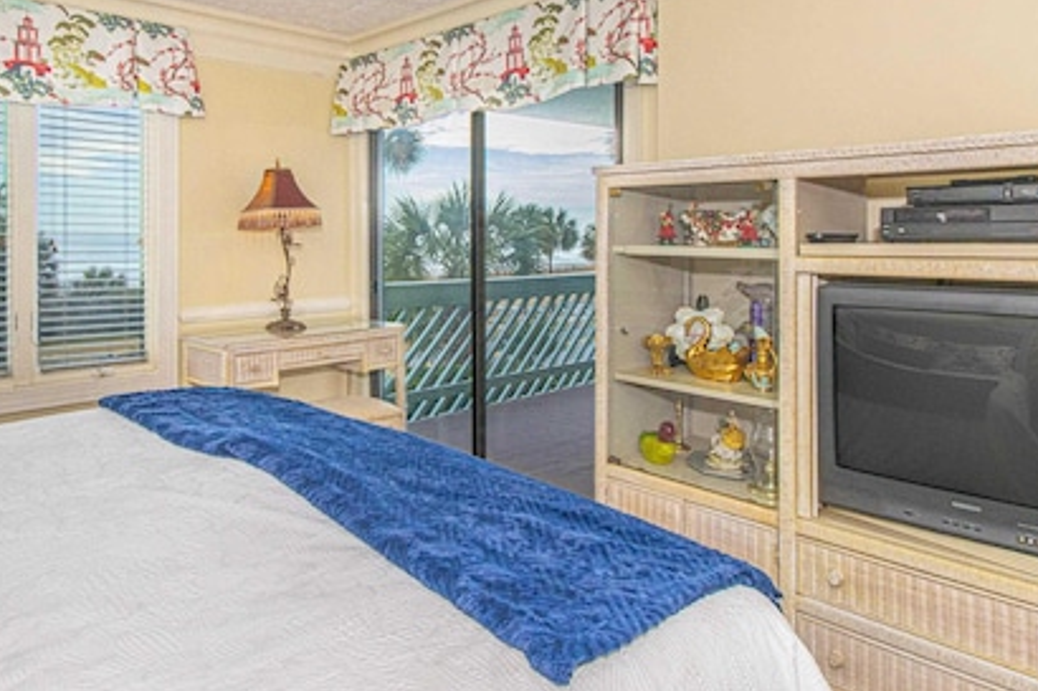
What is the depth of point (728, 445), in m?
2.539
